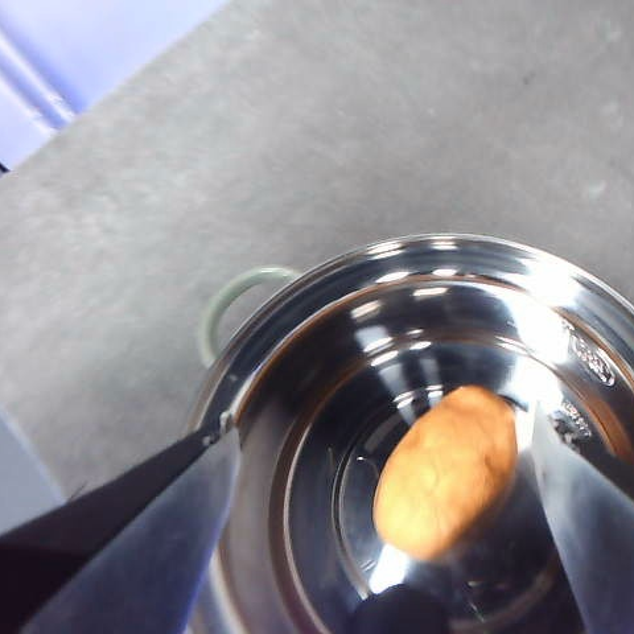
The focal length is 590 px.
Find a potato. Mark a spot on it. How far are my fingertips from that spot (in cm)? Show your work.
Where the fingertips would meet: pixel (387, 430), depth ≈ 13.4 cm
Potato: pixel (447, 470), depth ≈ 28.5 cm
Ahead = object depth − fingertip depth = 28.5 − 13.4 = 15.1 cm
Right of the fingertips ≈ 2.8 cm
Down from the fingertips ≈ 4.9 cm
Straight-line distance = √(ahead² + right² + down²) = √(15.1² + 2.8² + 4.9²) = 16.1 cm
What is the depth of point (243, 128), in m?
0.56
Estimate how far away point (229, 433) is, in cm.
11.9
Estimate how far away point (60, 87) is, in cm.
111.3
